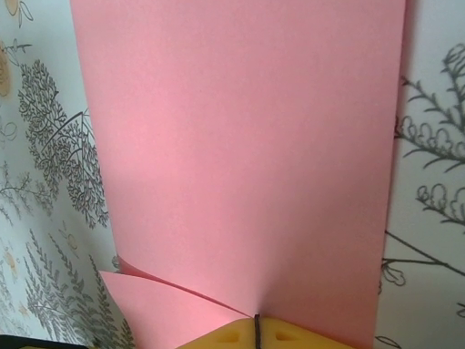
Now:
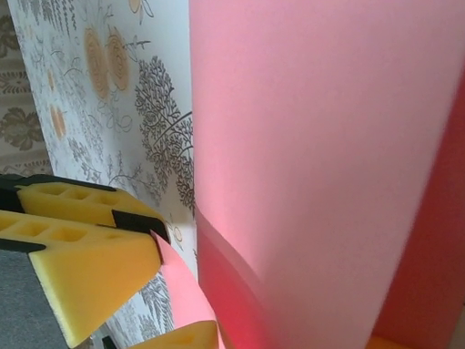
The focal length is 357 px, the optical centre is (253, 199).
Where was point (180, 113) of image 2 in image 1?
[66, 116]
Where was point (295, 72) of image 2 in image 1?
[164, 72]
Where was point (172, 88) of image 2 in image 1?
[57, 92]
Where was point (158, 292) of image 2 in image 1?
[57, 310]
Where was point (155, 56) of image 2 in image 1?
[37, 60]
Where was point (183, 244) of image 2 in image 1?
[78, 251]
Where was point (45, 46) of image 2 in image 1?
out of view
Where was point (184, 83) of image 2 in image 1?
[68, 86]
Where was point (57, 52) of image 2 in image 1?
out of view
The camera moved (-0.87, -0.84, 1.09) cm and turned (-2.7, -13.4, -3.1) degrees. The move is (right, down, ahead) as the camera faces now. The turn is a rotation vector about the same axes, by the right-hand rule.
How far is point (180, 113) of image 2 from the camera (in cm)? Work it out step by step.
Match in image 1: (66, 116)
Lens distortion: small
Corrected for the turn = (66, 116) rotated by (2.7, 13.4, 3.1) degrees = (165, 99)
Disparity in x = 165 − 180 = -15 px
Pixels from centre = 165 − 253 = -88 px
Depth = (focal length × move right − pixels from centre × move ahead) ÷ disparity = (357 × (-0.87) − (-88) × 1.09) ÷ (-15) = (-310.59 − (-95.92)) ÷ (-15) = -214.67 ÷ (-15) = 14.3 cm
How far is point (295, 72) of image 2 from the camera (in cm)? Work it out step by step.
Match in image 1: (164, 72)
Lens distortion: small
Corrected for the turn = (164, 72) rotated by (2.7, 13.4, 3.1) degrees = (256, 54)
Disparity in x = 256 − 295 = -39 px
Pixels from centre = 256 − 253 = 3 px
Depth = (focal length × move right − pixels from centre × move ahead) ÷ disparity = (357 × (-0.87) − 3 × 1.09) ÷ (-39) = (-310.59 − 3.27) ÷ (-39) = -313.86 ÷ (-39) = 8.0 cm
